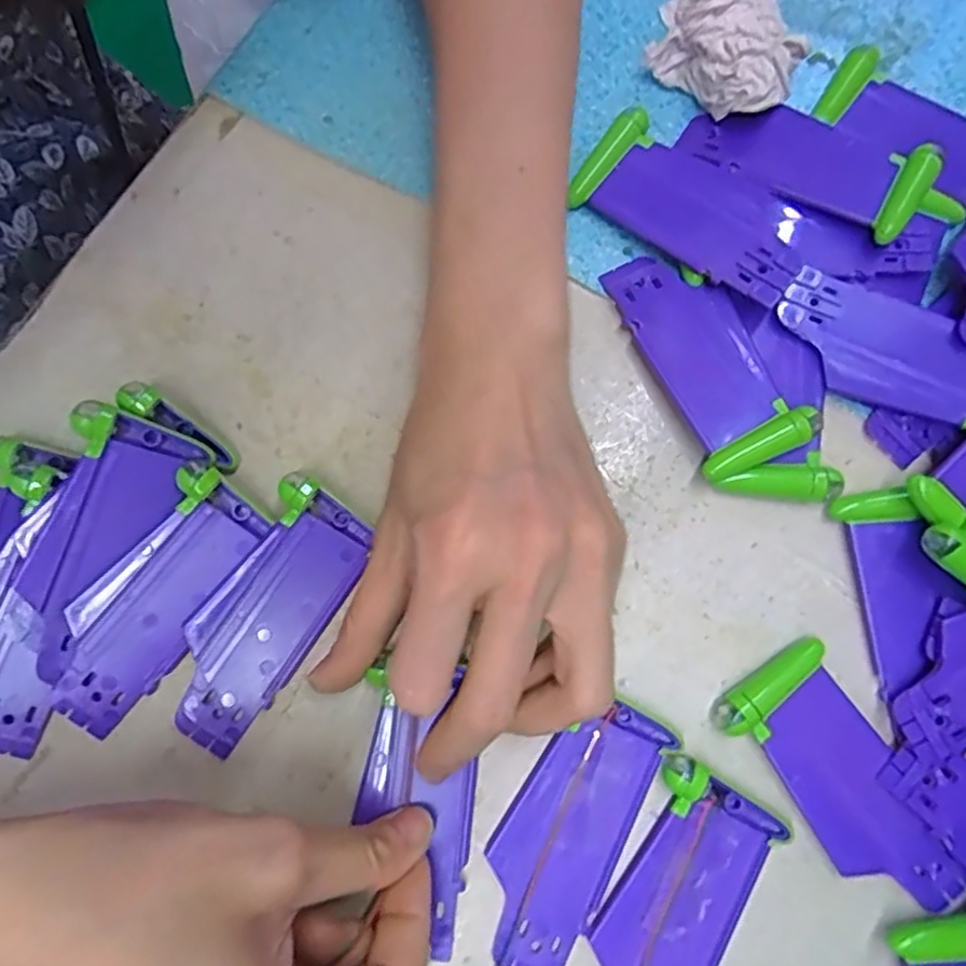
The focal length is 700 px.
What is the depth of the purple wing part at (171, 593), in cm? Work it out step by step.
Edge pixels: (255, 510), (55, 710)
True size ≈ 9.4 cm
Size in pixels = √((255 - 55)² + (710 - 510)²) = 283 px
Distance = focal length · true size / size in pixels = 700 · 9.4 / 283 = 23.3 cm
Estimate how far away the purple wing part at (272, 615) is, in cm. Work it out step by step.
Edge pixels: (336, 500), (182, 734)
True size ≈ 9.5 cm
Size in pixels = √((336 - 182)² + (734 - 500)²) = 280 px
Distance = focal length · true size / size in pixels = 700 · 9.5 / 280 = 23.8 cm
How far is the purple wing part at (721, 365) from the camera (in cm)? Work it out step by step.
Edge pixels: (660, 261), (788, 501)
True size ≈ 9.8 cm
Size in pixels = √((788 - 660)² + (501 - 261)²) = 272 px
Distance = focal length · true size / size in pixels = 700 · 9.8 / 272 = 25.2 cm
